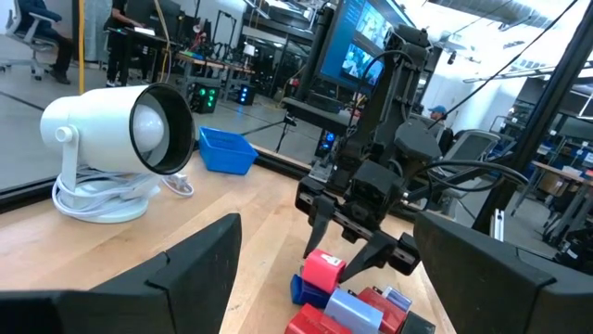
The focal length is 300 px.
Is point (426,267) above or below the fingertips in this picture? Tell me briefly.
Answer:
Point (426,267) appears below the fingertips in the picture.
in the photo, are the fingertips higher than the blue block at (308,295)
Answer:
Yes.
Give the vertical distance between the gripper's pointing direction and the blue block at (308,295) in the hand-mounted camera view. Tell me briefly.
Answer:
Approximately 18.9 cm down.
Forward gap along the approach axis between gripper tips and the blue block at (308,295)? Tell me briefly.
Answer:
Around 17.0 cm forward.
